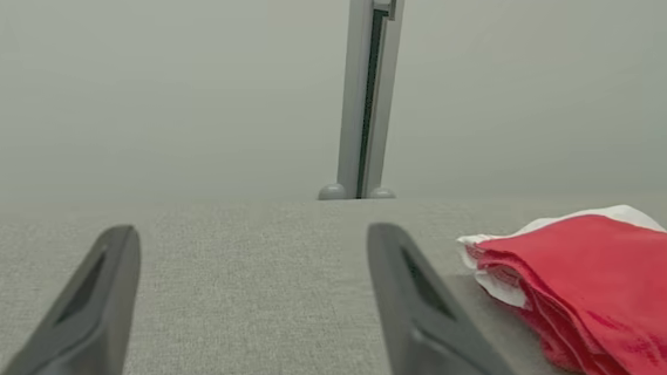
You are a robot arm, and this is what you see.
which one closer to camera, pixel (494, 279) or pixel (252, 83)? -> pixel (494, 279)
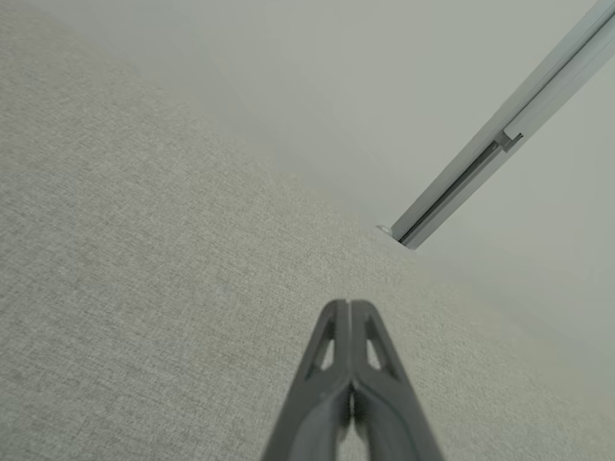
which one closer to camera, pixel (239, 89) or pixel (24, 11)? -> pixel (24, 11)
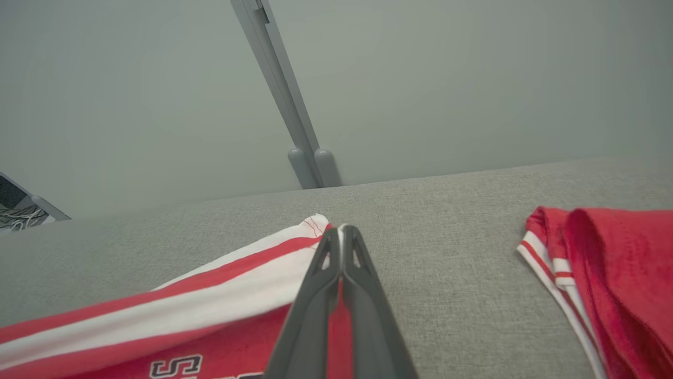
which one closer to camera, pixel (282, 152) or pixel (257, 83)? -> pixel (257, 83)
